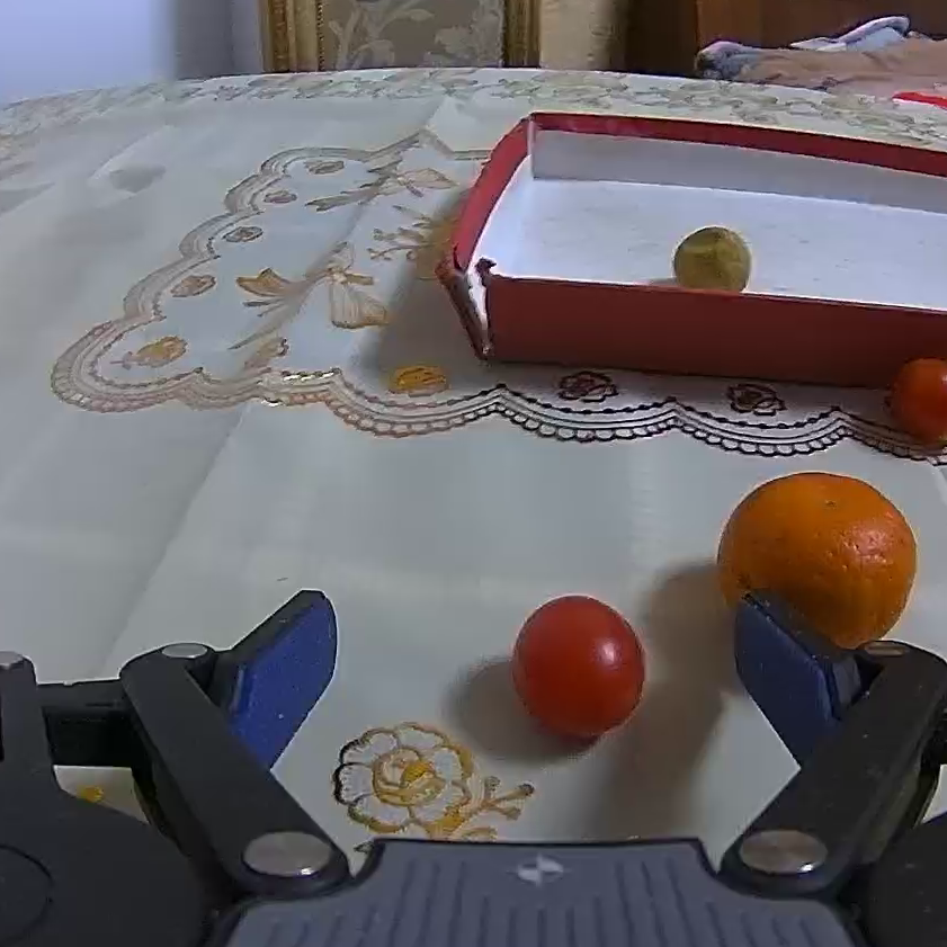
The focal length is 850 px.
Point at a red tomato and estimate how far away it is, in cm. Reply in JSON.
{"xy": [577, 666], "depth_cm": 14.8}
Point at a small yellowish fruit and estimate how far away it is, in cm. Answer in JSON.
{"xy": [712, 258], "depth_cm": 29.8}
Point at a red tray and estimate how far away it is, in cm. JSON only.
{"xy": [861, 339], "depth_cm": 25.2}
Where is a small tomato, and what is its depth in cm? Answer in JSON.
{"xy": [931, 399], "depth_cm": 23.5}
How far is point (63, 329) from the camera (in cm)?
29.2
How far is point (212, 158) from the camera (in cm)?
47.2
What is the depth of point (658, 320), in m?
0.254
